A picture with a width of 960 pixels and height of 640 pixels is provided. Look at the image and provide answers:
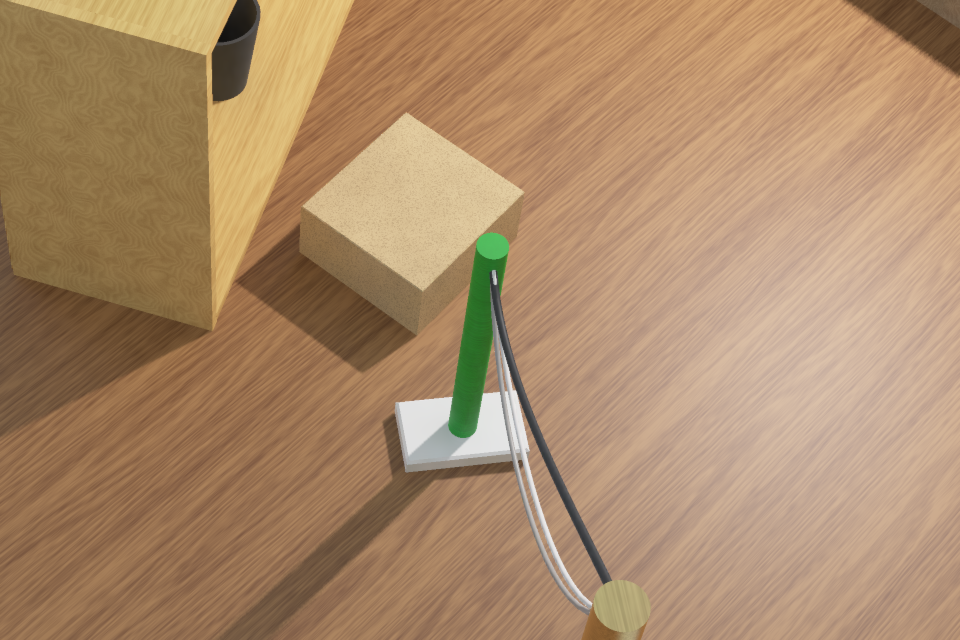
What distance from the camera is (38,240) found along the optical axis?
58.96 inches

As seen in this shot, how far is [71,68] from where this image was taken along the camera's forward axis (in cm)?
132.5

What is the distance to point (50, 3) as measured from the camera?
129.0 centimetres

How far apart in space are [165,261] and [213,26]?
239mm

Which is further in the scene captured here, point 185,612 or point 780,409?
point 780,409

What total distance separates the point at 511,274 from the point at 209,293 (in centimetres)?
24.2

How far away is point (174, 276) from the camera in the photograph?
58.55 inches

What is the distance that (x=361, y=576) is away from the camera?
1429 mm

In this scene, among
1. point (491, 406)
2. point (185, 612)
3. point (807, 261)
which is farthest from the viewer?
point (807, 261)

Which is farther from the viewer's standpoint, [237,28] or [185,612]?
[237,28]

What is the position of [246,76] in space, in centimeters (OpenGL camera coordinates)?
(-18.7, 19.5, -164.1)

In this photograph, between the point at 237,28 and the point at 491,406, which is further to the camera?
the point at 237,28

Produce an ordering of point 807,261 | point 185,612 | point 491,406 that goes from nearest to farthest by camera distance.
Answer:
point 185,612 < point 491,406 < point 807,261

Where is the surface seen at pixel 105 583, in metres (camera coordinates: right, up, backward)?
(-0.258, -0.181, -1.408)

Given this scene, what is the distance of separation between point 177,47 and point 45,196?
223 millimetres

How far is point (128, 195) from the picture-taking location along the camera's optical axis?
1422 millimetres

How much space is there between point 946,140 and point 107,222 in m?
0.706

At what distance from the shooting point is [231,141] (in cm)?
162.4

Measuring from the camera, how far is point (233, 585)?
141.6 cm

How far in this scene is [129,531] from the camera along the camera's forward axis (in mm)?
1432

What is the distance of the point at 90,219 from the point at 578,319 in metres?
0.377

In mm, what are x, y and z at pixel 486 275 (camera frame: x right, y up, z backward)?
(4, 29, -1316)

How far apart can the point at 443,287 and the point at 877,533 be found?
36.7 cm
